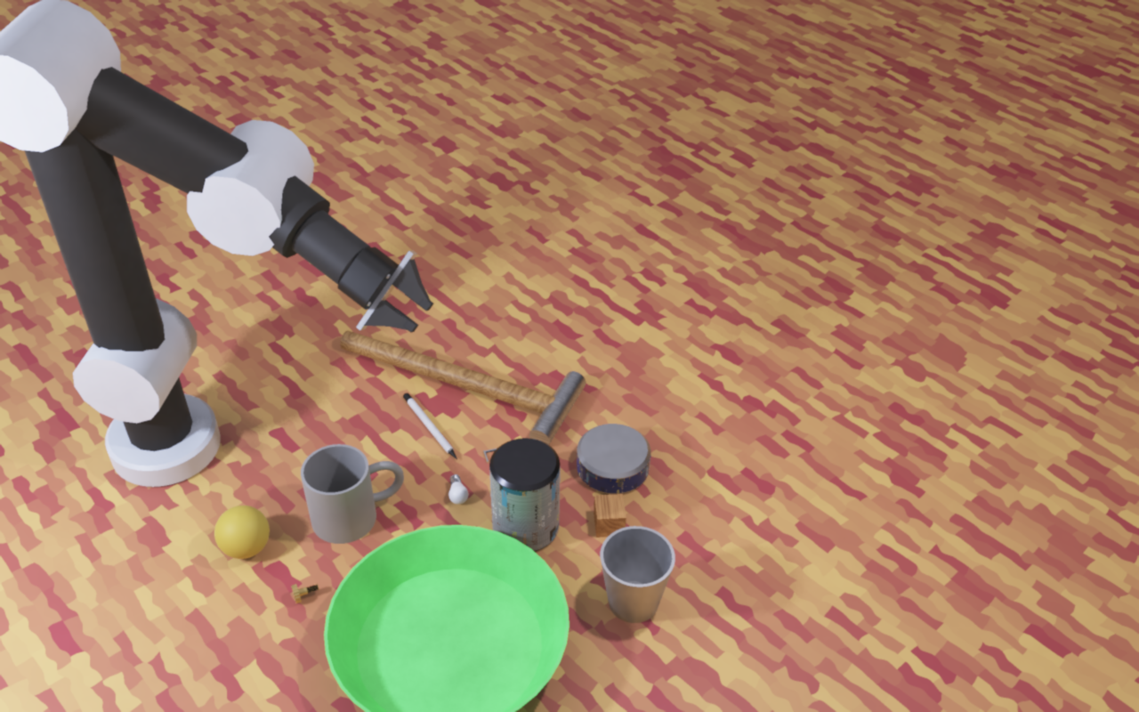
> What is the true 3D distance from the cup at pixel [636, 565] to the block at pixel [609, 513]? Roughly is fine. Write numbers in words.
Seven centimetres
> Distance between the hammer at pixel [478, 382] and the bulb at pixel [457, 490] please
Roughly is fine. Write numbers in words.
Seventeen centimetres
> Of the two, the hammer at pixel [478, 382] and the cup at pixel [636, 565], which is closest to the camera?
The cup
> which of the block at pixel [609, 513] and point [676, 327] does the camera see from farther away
Point [676, 327]
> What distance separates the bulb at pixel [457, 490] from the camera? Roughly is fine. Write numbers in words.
One hundred twenty-eight centimetres
